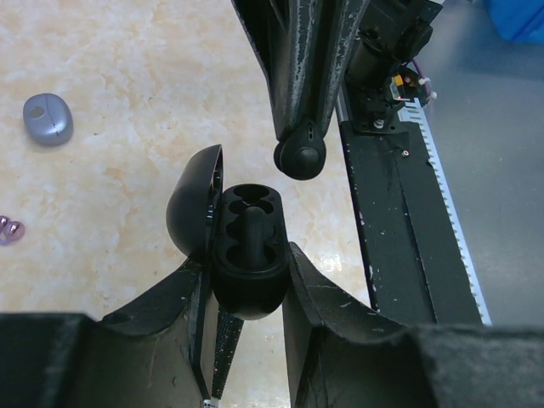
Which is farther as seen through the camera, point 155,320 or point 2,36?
point 2,36

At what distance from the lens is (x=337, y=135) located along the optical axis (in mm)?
492

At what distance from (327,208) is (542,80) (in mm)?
488

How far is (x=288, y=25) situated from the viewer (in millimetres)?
116

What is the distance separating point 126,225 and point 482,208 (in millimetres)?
431

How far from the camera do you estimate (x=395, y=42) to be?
1.416ft

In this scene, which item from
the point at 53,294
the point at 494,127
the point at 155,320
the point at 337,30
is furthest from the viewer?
the point at 494,127

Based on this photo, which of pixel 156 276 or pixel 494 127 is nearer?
pixel 156 276

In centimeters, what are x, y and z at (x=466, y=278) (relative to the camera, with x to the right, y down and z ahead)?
(21.7, 8.3, 42.4)

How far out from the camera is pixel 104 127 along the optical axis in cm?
42.0

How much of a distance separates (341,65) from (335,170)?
1.135 feet

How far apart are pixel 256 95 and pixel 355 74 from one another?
0.14m

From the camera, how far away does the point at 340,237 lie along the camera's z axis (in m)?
0.42

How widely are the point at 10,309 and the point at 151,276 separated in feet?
0.41

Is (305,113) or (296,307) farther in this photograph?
(305,113)

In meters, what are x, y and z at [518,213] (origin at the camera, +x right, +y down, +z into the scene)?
(0.315, 0.012, 0.488)

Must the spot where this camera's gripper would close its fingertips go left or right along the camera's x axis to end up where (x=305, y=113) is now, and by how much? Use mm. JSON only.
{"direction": "right", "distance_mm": 21}

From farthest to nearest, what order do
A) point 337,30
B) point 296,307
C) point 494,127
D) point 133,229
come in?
point 494,127 > point 133,229 > point 337,30 > point 296,307

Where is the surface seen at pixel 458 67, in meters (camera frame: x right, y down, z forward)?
(0.302, -0.221, 0.611)

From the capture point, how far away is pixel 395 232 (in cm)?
43.7

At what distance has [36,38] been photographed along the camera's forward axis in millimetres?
460

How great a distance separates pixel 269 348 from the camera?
1.140ft

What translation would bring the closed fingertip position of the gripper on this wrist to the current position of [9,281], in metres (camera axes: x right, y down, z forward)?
(-0.233, 0.053, 0.173)

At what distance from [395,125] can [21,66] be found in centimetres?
48.9

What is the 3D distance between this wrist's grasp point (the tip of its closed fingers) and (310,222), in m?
0.28

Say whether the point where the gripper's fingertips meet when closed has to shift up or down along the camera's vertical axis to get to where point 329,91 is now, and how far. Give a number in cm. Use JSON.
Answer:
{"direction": "up", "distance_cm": 5.7}

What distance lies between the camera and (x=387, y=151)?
49.1 cm
